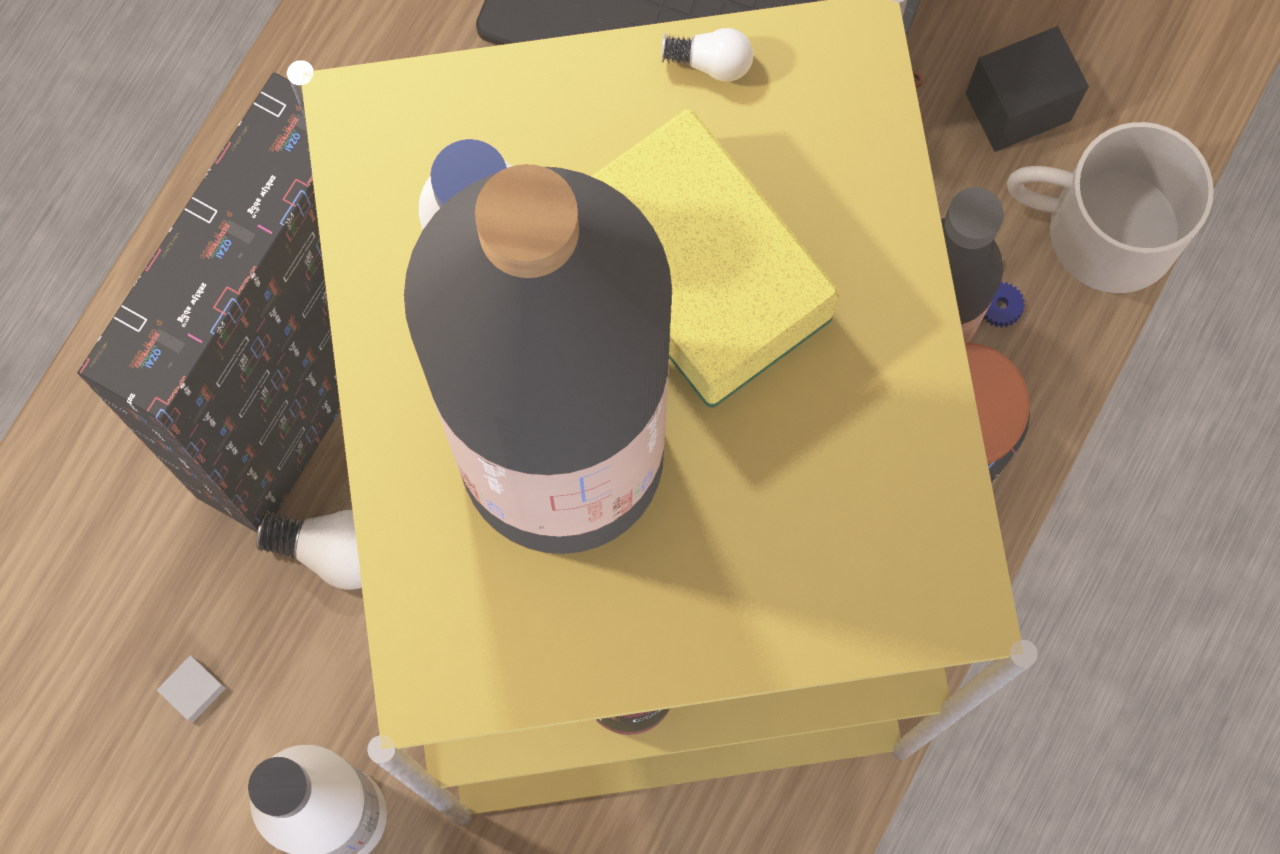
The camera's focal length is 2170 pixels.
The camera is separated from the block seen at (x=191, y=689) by 1.33 meters.
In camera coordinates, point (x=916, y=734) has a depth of 1.23 meters.
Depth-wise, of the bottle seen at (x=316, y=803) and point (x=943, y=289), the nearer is point (x=943, y=289).
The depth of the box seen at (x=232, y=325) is 1.10 meters.
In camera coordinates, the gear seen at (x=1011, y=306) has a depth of 1.40 meters.
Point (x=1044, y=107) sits 1.39 meters from the camera.
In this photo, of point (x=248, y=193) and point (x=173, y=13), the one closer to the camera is point (x=248, y=193).
